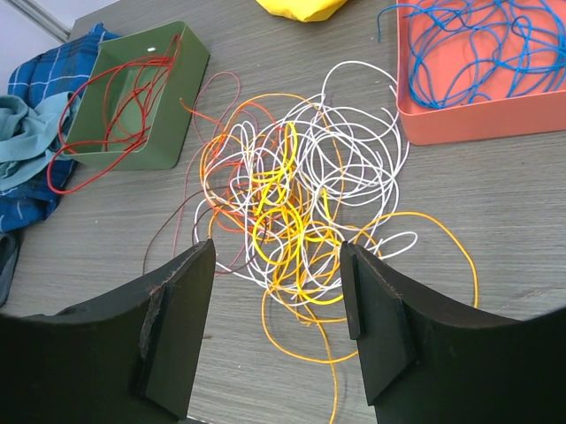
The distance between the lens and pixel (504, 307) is 11 in.
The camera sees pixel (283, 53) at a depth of 18 in.
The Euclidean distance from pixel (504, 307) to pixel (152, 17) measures 28 in.
